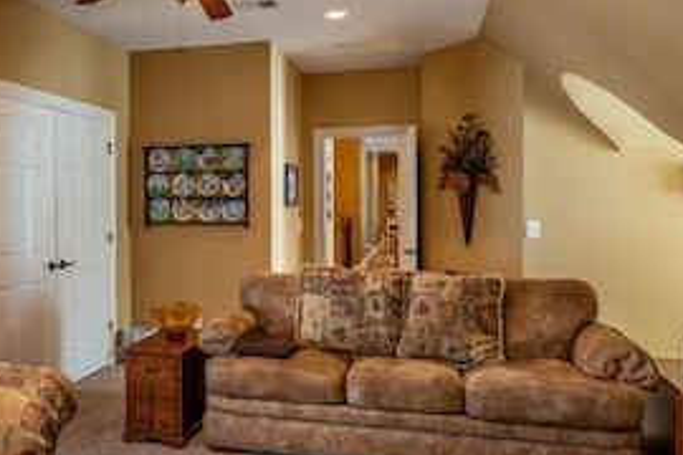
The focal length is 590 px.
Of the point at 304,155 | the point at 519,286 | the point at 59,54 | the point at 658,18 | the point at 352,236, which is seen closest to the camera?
the point at 658,18

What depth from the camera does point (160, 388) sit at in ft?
10.6

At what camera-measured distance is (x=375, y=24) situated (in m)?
4.46

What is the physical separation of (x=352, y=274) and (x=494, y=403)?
1.09 m

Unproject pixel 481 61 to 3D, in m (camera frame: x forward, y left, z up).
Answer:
(5.01, -1.19, 1.43)

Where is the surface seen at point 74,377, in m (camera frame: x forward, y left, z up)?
(4.32, 1.98, -1.10)

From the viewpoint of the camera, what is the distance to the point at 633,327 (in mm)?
4811

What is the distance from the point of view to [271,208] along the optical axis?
192 inches

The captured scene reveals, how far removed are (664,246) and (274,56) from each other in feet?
11.5

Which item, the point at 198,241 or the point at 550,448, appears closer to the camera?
the point at 550,448

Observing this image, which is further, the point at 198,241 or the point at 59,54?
the point at 198,241

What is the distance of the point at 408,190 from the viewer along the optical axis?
17.9ft

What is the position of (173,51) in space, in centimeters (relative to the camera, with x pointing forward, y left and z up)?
(498, 146, 153)

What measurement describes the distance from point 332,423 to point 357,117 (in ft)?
11.9

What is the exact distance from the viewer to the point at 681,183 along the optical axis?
15.5 ft

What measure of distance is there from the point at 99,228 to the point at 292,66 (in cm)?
233

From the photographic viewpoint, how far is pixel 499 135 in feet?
16.3

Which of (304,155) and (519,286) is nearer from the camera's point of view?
(519,286)

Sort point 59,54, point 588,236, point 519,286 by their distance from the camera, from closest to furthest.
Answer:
point 519,286
point 59,54
point 588,236

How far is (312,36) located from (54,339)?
303 centimetres

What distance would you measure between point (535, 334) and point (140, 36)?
3662 mm

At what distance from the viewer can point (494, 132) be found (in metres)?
4.99

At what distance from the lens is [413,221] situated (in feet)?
17.9
